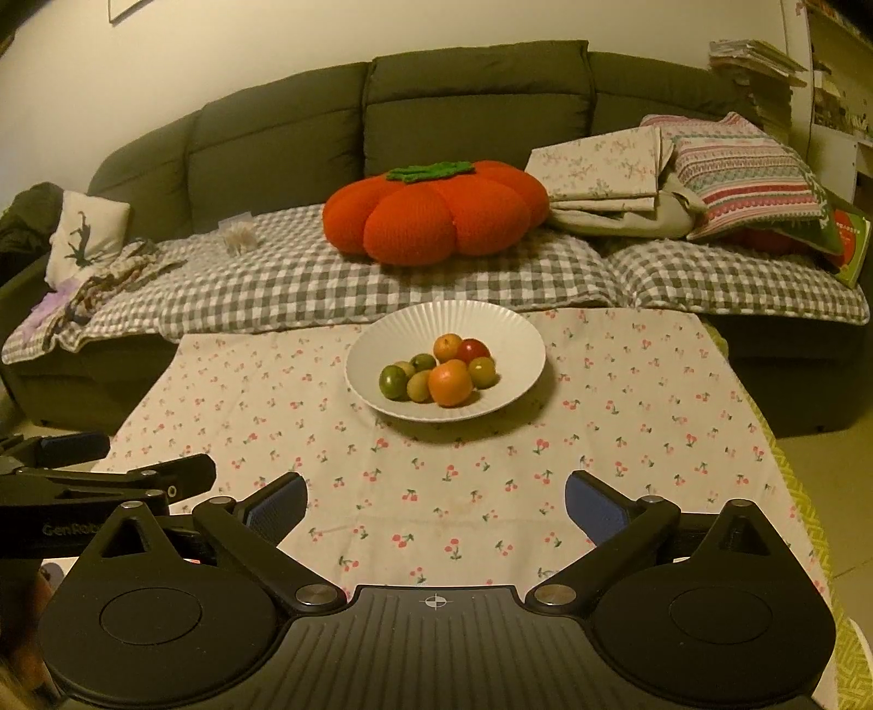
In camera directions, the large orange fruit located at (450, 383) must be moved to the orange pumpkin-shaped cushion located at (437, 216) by 13mm to the left, 217mm up and 137mm forward.
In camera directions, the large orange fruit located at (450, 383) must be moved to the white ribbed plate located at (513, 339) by 73mm to the right, 48mm up and 79mm forward.
